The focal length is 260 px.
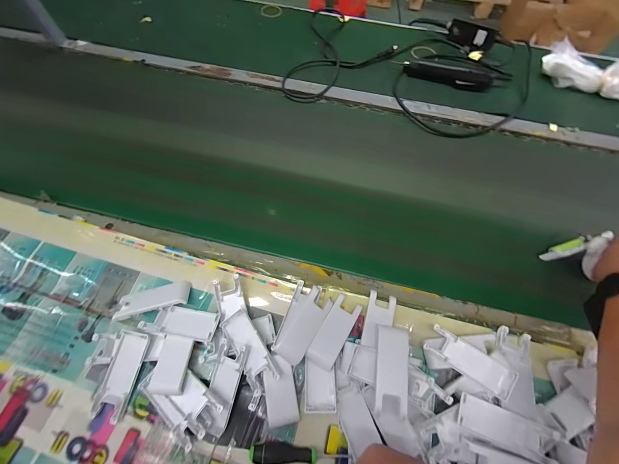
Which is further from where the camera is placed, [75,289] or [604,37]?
[604,37]

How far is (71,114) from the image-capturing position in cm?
85.0

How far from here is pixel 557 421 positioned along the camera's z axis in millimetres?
322

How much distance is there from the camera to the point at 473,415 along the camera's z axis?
12.84 inches

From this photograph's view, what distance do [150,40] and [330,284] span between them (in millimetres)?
872

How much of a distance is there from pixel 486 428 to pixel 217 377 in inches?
13.39

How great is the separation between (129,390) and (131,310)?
102mm

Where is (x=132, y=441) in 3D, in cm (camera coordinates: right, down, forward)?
(-22.0, 25.9, 32.3)

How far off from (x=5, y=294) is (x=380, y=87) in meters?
0.807

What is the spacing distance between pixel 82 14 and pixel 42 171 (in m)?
0.498

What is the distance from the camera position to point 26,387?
0.342 meters

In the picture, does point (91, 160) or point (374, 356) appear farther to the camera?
point (91, 160)

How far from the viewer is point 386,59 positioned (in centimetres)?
65.6

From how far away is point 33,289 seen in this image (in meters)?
0.402

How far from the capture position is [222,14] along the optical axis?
2.392 feet

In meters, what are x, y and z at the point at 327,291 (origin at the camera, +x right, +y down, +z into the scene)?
(0.028, 0.091, 0.403)

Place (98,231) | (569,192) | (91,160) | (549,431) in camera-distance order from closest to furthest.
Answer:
1. (549,431)
2. (98,231)
3. (569,192)
4. (91,160)

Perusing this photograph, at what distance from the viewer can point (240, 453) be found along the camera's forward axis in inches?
12.70

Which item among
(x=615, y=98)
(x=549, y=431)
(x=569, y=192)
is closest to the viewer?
(x=549, y=431)

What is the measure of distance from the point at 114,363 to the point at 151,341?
0.049m

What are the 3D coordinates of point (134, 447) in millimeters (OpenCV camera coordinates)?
(-214, 264, 320)

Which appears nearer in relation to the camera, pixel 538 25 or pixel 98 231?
pixel 98 231

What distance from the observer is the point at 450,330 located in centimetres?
37.6
